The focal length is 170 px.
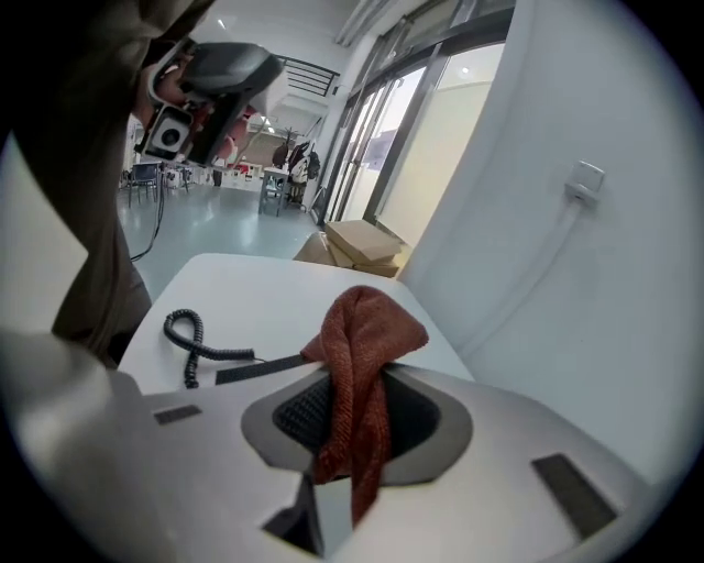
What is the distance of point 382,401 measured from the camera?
85 mm

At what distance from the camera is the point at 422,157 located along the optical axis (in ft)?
3.07

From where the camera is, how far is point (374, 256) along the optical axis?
52.7cm

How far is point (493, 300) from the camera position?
34.3 centimetres

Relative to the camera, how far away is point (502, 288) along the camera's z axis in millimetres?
326

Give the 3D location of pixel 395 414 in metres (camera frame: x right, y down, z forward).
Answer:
(0.024, 0.080, 0.080)

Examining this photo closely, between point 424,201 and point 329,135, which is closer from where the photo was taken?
point 424,201

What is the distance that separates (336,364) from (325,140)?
3.72 m

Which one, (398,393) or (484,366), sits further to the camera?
(484,366)

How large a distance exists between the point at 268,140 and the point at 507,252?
494.9 centimetres

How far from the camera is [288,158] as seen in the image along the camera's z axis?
2.72 m

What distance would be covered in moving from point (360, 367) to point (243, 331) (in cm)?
20.9

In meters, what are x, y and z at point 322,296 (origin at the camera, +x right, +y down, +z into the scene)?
(-0.067, 0.038, 0.347)

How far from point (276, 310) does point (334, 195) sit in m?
2.48

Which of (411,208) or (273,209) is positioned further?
(273,209)

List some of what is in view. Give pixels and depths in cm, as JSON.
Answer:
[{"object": "cloth", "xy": [361, 335], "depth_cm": 10.2}]

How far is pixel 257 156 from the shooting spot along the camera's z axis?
10.561ft

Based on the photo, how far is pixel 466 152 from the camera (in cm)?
38.2
